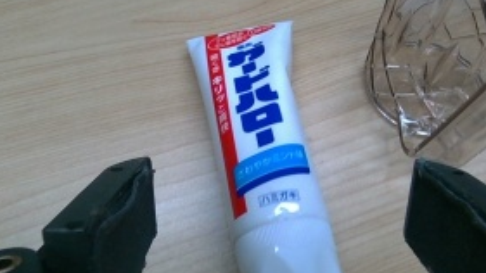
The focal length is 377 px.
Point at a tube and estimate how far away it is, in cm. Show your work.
Location: (265, 168)
Edges: (224, 178), (309, 161)
Span in the image = sqrt((309 - 224)**2 + (178 - 161)**2) = 87 px
True span ~ 3.5 cm
Depth = focal length * true span / span in the image = 377 * 3.5 / 87 = 15.2 cm
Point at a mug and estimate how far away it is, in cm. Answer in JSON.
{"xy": [469, 48], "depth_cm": 13.6}
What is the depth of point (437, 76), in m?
0.16
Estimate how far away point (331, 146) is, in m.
0.19
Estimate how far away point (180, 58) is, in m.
0.22
